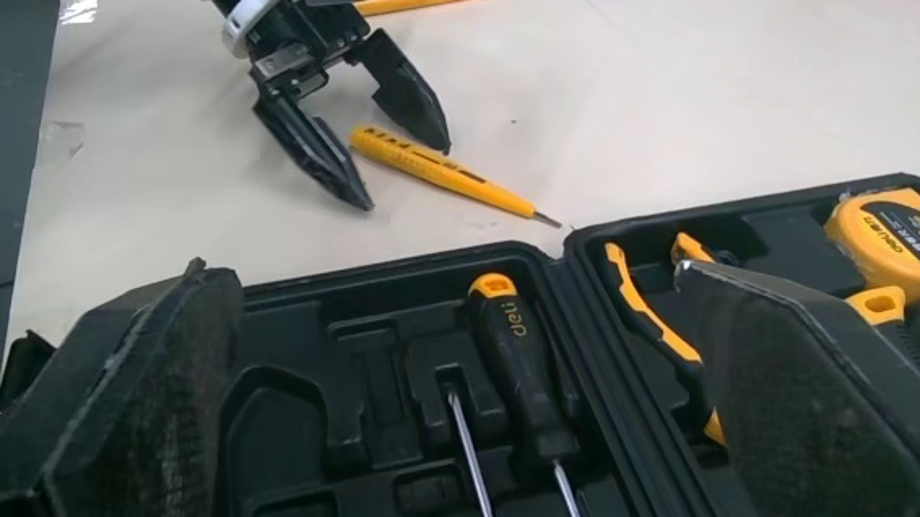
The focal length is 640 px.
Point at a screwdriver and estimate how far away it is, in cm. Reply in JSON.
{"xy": [507, 327], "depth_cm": 24.2}
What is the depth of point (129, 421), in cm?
6.0
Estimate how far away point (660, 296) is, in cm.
25.6
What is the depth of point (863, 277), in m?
0.256
